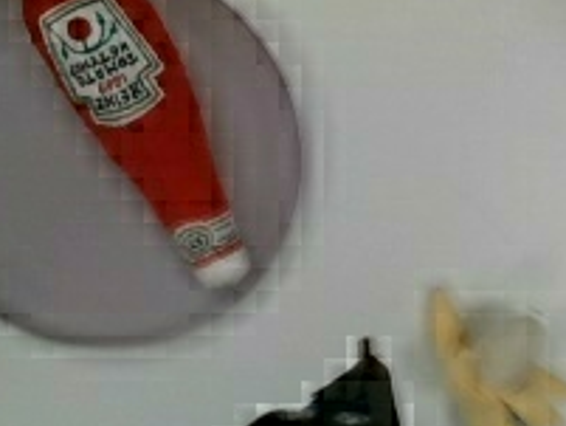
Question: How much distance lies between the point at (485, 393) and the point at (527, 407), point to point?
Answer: 3.0 cm.

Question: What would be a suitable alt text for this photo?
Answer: A red ketchup bottle with a white cap lies on a round greyish plate, with a black object and a blurry yellowish object near the bottom edge.

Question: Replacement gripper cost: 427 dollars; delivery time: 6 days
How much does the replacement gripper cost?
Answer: 427 dollars

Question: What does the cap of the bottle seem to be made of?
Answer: White plastic, by the look of it

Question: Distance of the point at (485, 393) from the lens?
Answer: 56.3 cm.

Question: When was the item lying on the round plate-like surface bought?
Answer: The photo can't show when it was bought, so I can't tell.

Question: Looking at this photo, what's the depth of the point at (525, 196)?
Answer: 57.0 cm.

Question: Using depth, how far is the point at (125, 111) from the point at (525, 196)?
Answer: 26.4 cm.

